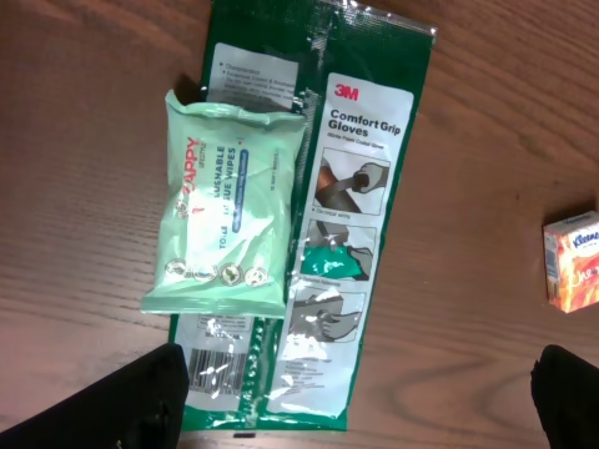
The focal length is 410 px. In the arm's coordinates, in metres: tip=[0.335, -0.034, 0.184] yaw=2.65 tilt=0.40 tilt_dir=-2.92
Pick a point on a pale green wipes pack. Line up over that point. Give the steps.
Pale green wipes pack: at (225, 200)
Going straight down, the gripper lands at: (276, 230)
Gap right in the image ≈ -0.028 m
Gap up in the image ≈ 0.019 m
Image right, in the arm's axes = (cos(yaw), sin(yaw)) = (cos(2.65), sin(2.65)) = (-0.882, 0.472)
Image up, in the arm's axes = (-sin(yaw), cos(yaw)) = (-0.472, -0.882)
Move = gap right * image right + gap up * image up = -0.028 * (-0.882, 0.472) + 0.019 * (-0.472, -0.882) = (0.016, -0.030) m
Target = tip + move = (0.335, -0.034) + (0.016, -0.030) = (0.351, -0.064) m
Distance to move = sqrt(0.016^2 + (-0.030)^2) = 0.034 m
Lined up already (within 0.02 m)? 0.034 >= 0.02, so no
